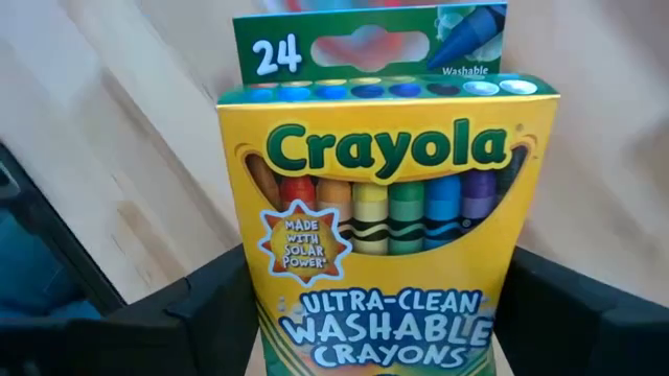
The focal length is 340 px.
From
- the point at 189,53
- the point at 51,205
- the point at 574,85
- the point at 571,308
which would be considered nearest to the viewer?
the point at 571,308

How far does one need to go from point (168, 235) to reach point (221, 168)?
0.186ft

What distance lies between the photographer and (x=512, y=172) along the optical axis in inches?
2.74

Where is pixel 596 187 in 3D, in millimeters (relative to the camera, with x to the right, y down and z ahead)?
(128, -1, 166)

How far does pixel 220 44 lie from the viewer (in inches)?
7.48

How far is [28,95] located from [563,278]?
0.982 ft

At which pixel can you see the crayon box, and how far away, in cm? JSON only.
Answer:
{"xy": [382, 240], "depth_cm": 7.5}

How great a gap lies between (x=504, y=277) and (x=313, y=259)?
46 millimetres

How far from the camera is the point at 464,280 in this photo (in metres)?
0.078

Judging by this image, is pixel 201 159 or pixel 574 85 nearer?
pixel 574 85

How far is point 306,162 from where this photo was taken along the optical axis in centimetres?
6.9

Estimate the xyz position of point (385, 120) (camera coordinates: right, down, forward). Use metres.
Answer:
(0.009, -0.014, 0.066)

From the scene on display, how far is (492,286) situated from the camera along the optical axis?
0.260 ft

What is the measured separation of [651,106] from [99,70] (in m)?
0.301

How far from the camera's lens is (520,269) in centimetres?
7.9

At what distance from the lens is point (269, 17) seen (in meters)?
0.076

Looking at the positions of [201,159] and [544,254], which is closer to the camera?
[544,254]

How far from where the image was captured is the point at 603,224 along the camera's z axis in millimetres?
168
